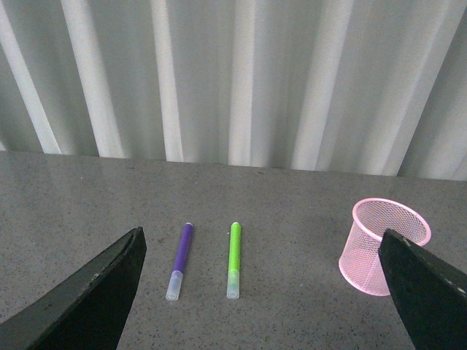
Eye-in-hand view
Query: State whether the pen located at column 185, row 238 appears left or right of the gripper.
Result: Left
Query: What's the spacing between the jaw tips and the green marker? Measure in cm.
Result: 33.2 cm
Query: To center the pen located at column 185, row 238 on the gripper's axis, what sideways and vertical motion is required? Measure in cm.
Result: Left: 8.1 cm; down: 23.2 cm
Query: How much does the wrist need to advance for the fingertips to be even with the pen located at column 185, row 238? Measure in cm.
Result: 26.3 cm
